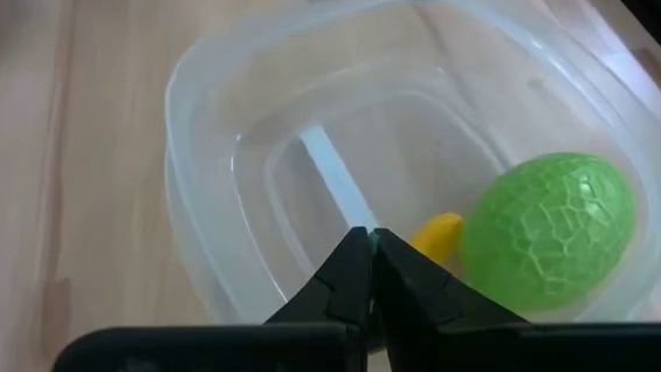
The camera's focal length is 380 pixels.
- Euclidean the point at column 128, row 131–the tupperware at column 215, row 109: 0.046 m
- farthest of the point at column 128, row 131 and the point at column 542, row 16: The point at column 542, row 16
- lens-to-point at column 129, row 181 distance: 0.186 m
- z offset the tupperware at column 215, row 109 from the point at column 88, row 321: 0.048 m
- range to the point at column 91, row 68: 0.218 m
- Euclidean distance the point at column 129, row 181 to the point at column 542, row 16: 0.265 m
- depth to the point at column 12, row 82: 0.213 m
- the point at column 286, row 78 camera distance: 0.213 m
